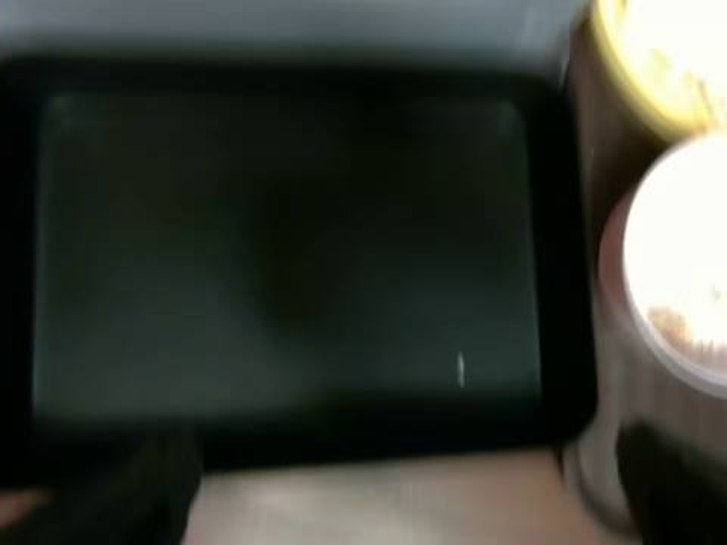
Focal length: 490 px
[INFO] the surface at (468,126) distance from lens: 26.5 cm
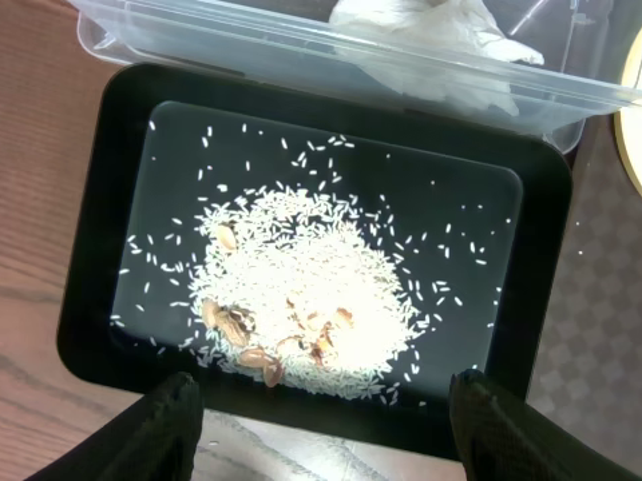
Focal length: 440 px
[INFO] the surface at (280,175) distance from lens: 28.2 cm
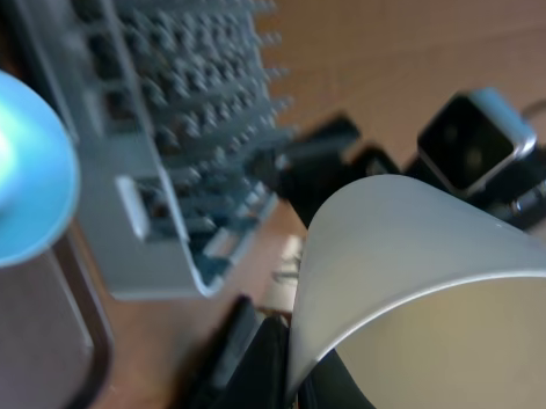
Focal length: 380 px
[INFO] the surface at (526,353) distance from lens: 9.8 cm
